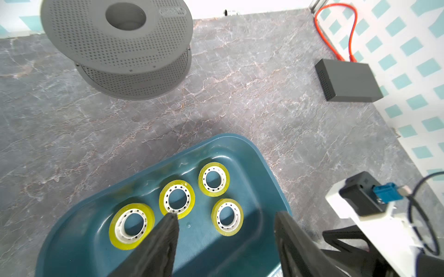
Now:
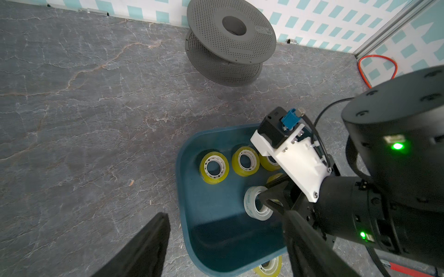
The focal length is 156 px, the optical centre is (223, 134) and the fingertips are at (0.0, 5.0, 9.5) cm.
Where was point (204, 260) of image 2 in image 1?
out of view
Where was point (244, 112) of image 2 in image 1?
[173, 129]
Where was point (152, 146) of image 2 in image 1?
[40, 223]
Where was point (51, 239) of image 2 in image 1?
out of view
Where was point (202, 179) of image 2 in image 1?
[116, 247]
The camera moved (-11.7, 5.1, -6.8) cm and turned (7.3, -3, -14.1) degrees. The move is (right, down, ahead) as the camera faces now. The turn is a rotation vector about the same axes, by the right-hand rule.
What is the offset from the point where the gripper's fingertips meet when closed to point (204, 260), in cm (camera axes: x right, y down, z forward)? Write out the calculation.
In image 1: out of view, so can't triangulate
Depth by eye ~ 17.6 cm
Right of the camera ~ -2.2 cm
Down from the camera ~ 13.5 cm
From the fingertips = (right, down, depth) - fingertips = (-2.2, 13.5, 17.6) - (0.0, 5.0, 9.5) = (-2.2, 8.5, 8.1) cm
Would closing now pinch that exact spot? no
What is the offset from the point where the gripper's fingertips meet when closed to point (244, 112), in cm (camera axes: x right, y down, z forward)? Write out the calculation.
In image 1: (173, 129)
Lens distortion: small
Corrected for the turn = (173, 129) rotated by (-7.3, 3, 14.1) degrees = (182, 138)
Shift in x = 182 - 244 = -62 px
Pixels from centre = 182 - 223 = -41 px
Depth = (focal length * move right - pixels from centre * move ahead) / shift = (156 * (-11.7) - (-41) * (-6.8)) / (-62) = (-1825.2 - 278.8) / (-62) = -2104 / (-62) = 33.9 cm
Right of the camera ~ 4.6 cm
Down from the camera ~ -4.4 cm
From the fingertips = (right, down, depth) - fingertips = (4.6, -4.4, 33.9) - (0.0, 5.0, 9.5) = (4.6, -9.4, 24.4) cm
Would closing now pinch that exact spot? no
